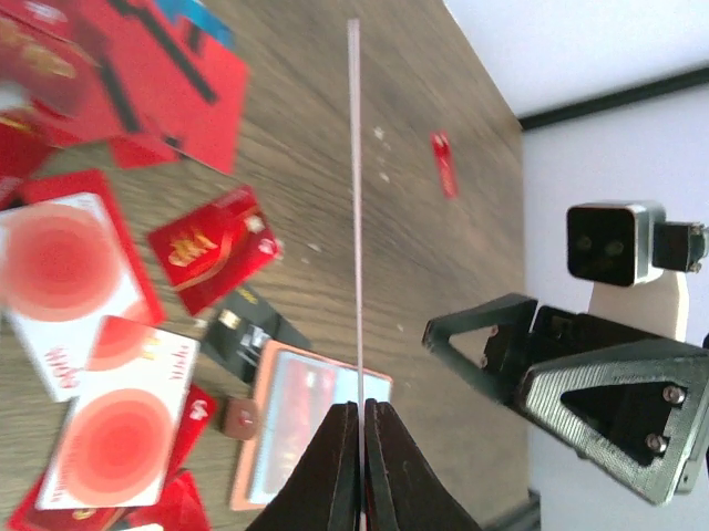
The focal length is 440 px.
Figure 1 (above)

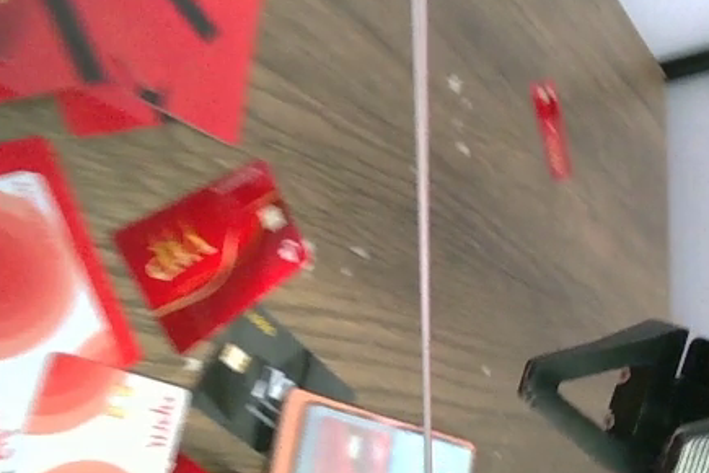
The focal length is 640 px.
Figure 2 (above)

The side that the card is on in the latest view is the left.
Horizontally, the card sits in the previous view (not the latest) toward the left.
